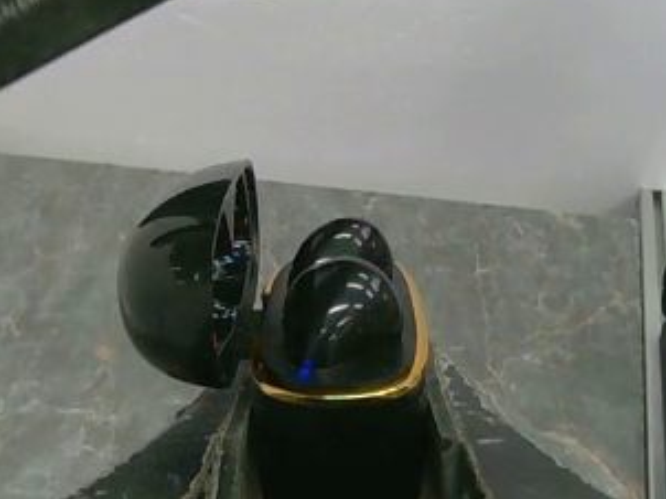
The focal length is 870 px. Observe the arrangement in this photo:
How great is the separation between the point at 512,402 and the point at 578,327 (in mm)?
97

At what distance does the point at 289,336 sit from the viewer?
11.2cm

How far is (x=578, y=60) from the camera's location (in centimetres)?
73.8

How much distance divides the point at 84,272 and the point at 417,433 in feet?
2.041

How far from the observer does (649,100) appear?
742mm

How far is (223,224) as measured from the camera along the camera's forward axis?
115 millimetres

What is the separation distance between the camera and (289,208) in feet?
2.558

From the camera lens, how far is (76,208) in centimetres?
79.2

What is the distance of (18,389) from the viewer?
583 millimetres

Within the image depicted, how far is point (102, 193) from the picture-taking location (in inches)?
32.09

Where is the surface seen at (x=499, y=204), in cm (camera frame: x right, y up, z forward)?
(15.8, 4.3, 82.0)

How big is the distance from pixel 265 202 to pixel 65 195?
19.0 centimetres

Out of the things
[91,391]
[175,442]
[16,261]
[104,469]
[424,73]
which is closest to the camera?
[175,442]

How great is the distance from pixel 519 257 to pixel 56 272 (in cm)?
37.4

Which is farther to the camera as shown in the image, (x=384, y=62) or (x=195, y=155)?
(x=195, y=155)

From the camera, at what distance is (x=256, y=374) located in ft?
0.373

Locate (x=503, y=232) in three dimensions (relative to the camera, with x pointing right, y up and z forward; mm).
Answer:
(145, 14, 731)

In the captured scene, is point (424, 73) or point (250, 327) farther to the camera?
point (424, 73)

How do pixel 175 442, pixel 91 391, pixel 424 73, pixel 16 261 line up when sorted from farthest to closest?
pixel 424 73 → pixel 16 261 → pixel 91 391 → pixel 175 442

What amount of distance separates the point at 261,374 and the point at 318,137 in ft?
2.388

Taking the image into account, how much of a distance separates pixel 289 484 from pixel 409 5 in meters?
0.680

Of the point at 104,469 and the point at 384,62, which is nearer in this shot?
the point at 104,469

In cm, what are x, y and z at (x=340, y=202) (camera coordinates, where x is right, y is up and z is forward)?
(0.7, 4.3, 78.8)
